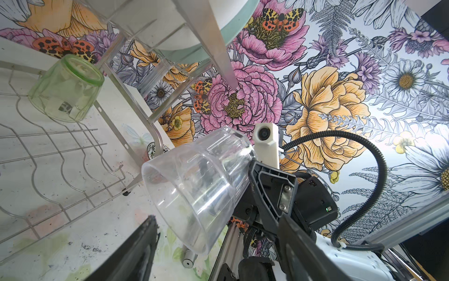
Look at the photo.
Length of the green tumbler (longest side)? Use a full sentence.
The overall length of the green tumbler works out to 4.4 inches.
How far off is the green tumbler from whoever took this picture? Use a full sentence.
The green tumbler has a depth from the camera of 10.2 inches.
